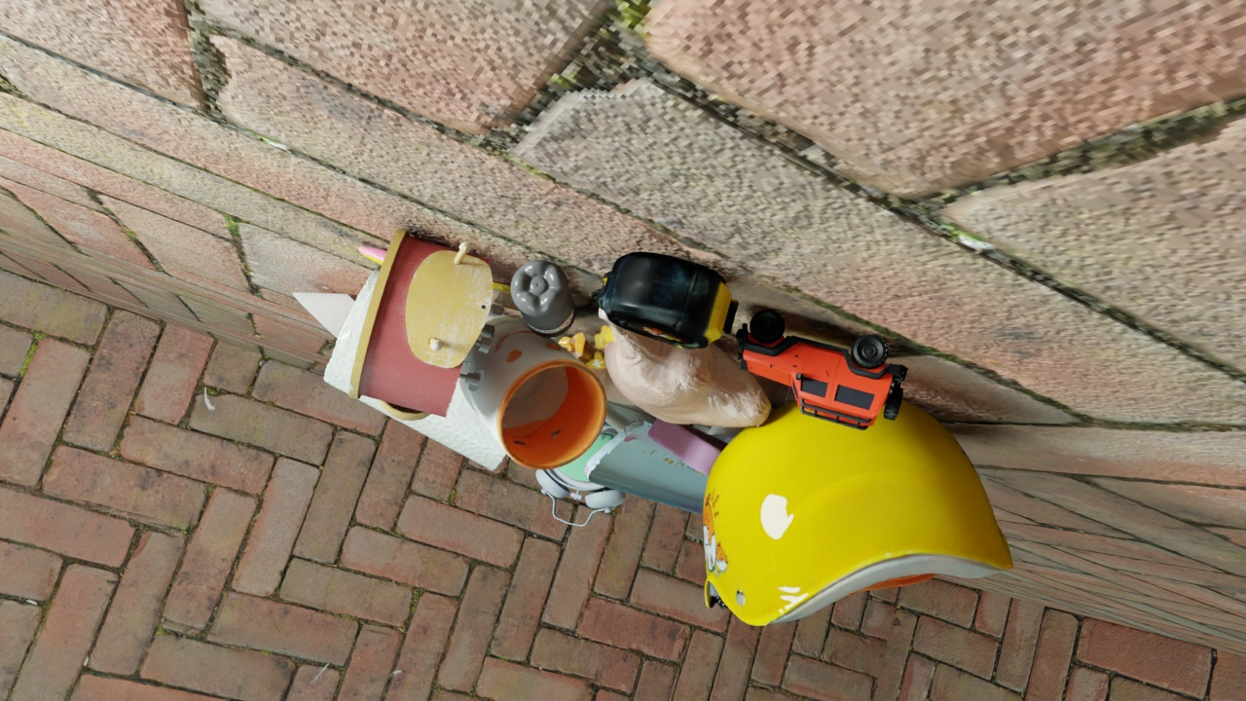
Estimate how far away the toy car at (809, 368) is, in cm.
52.3
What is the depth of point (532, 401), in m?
0.62
